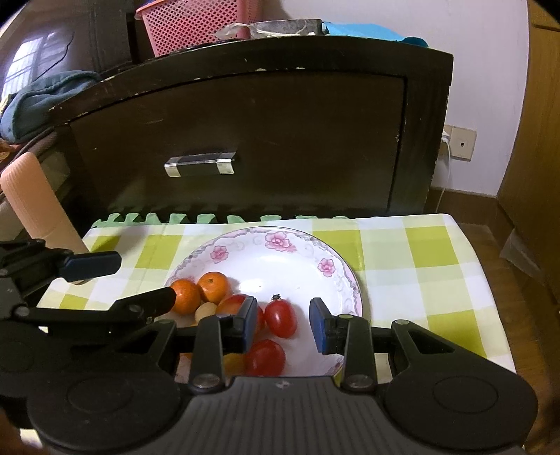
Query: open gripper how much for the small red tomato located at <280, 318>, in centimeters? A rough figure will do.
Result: around 3 cm
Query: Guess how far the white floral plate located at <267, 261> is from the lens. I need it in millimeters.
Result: around 275 mm
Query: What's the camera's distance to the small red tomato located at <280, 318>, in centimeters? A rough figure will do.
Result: around 21 cm
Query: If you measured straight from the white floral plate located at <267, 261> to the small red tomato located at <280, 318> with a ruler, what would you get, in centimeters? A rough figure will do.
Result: around 8 cm
